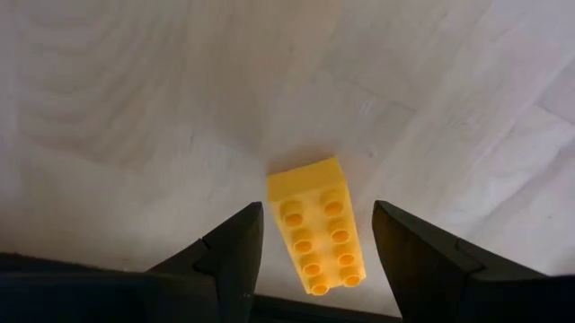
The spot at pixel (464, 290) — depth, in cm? Roughly 6 centimeters.
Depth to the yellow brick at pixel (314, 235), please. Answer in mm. The camera is 128 millimeters from the yellow brick at pixel (314, 235).
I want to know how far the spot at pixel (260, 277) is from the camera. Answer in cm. It's 17 centimeters away.
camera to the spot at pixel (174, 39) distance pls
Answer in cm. Roughly 10 centimeters.
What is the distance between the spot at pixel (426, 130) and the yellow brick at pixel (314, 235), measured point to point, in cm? That's roughly 7 centimeters.
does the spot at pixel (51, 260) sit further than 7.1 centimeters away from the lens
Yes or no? Yes
